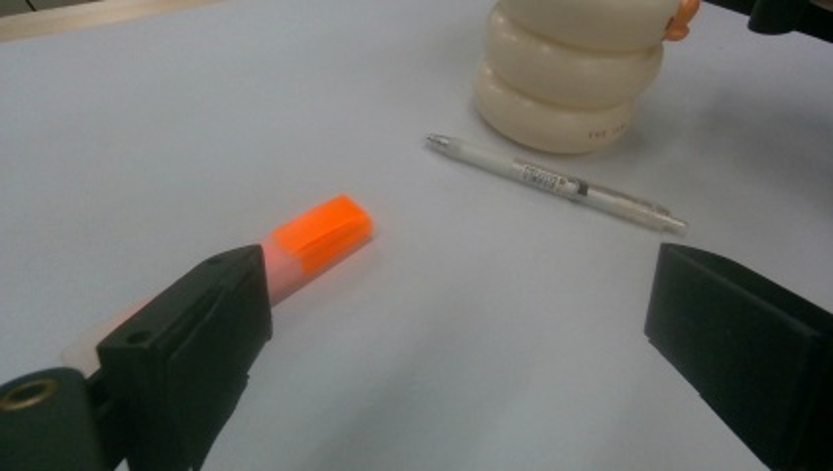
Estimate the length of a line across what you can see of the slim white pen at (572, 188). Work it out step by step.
True span ≈ 14.6 cm
Edge pixels: (426, 137), (684, 227)
Apparent span = √((684 − 426)² + (227 − 137)²) = 273 px
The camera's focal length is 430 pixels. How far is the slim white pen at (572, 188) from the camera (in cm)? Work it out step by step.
Depth = focal length × true span / apparent span = 430 × 14.6 / 273 = 23.0 cm
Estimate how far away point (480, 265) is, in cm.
19.9
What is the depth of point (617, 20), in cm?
19.5
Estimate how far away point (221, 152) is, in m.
0.23
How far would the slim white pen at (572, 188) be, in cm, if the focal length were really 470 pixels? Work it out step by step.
Depth = focal length × true span / apparent span = 470 × 14.6 / 273 = 25.1 cm
